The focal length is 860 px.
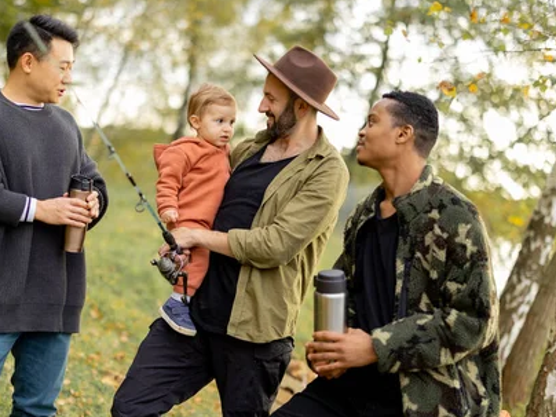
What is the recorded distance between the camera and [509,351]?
8373 mm

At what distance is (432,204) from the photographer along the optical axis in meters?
3.44

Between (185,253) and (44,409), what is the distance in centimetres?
99

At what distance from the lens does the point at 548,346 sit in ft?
16.9

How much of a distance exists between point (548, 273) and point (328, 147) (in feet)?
15.9

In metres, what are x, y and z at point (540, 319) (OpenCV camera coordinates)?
(2.46, 1.05, 8.17)

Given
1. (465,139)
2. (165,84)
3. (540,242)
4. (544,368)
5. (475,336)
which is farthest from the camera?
(165,84)

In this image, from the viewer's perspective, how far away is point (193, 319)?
391 cm

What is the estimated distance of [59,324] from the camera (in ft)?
12.4

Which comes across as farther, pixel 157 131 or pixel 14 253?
pixel 157 131

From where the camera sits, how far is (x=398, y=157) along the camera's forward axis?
3561 millimetres

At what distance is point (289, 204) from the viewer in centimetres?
375

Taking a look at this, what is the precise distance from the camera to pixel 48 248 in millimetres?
3774

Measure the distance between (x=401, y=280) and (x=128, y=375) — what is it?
132cm

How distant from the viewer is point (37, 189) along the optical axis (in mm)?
3758

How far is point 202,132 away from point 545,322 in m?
5.26

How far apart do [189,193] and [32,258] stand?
30.0 inches

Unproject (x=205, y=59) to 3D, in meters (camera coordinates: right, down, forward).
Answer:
(-2.01, -4.14, 23.97)

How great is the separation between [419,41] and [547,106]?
4.98m

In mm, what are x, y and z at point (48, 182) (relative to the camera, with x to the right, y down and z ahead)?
(-1024, -117, 3807)

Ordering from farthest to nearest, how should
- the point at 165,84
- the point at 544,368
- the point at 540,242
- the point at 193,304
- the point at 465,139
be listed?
the point at 165,84
the point at 465,139
the point at 540,242
the point at 544,368
the point at 193,304

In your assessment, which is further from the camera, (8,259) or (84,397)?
(84,397)

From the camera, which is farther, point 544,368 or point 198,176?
point 544,368
